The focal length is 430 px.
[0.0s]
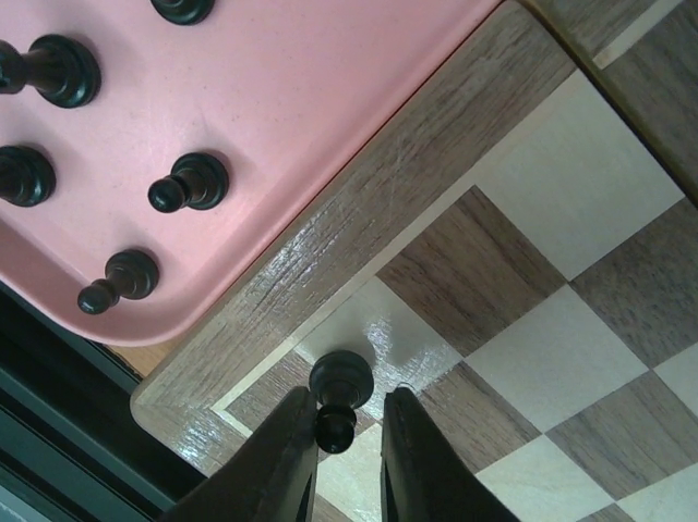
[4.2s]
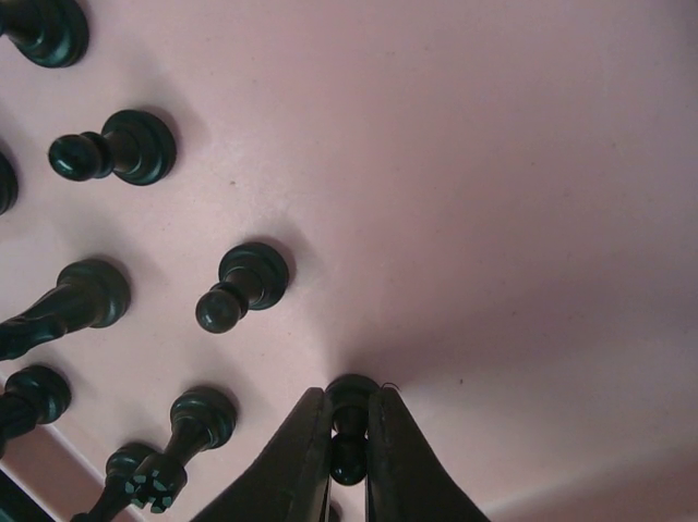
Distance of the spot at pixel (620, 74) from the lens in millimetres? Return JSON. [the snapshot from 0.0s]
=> {"value_mm": 78}
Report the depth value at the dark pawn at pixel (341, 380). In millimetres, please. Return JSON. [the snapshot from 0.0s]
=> {"value_mm": 98}
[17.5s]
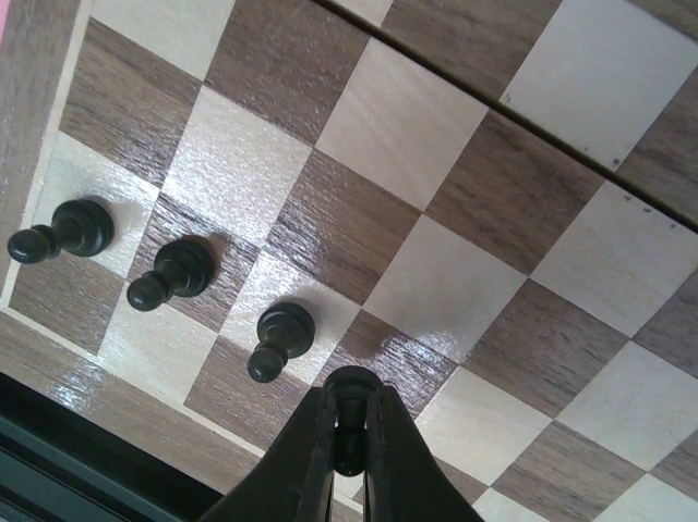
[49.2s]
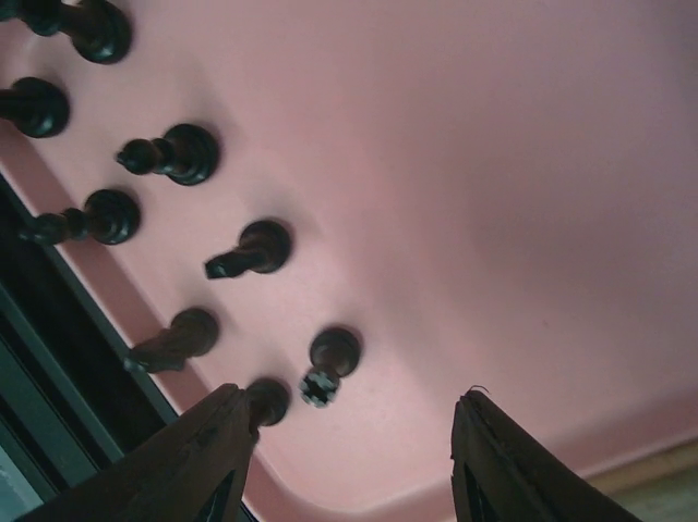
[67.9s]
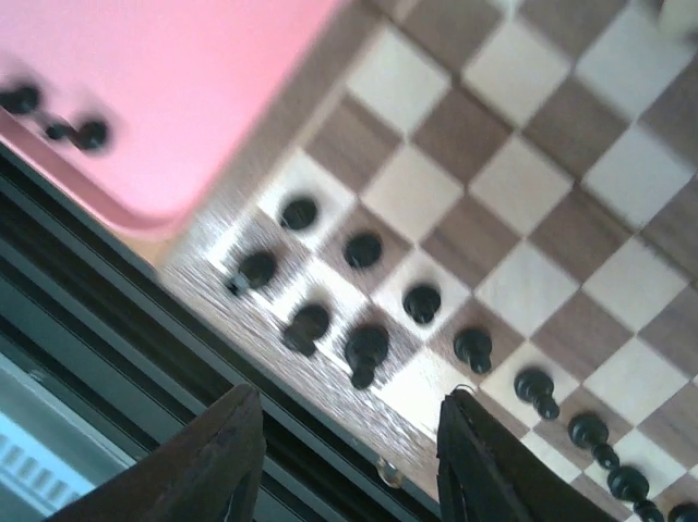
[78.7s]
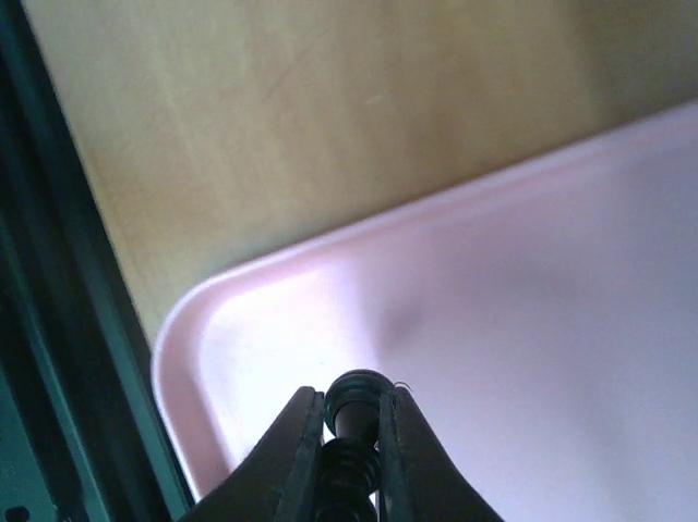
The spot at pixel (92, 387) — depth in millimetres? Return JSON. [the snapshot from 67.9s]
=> {"value_mm": 236}
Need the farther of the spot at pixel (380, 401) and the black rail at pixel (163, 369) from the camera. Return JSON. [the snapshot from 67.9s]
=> {"value": "black rail at pixel (163, 369)"}
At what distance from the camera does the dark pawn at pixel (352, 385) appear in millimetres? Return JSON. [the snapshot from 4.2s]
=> {"value_mm": 101}
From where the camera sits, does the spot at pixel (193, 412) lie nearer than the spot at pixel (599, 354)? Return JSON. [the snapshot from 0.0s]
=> {"value": false}
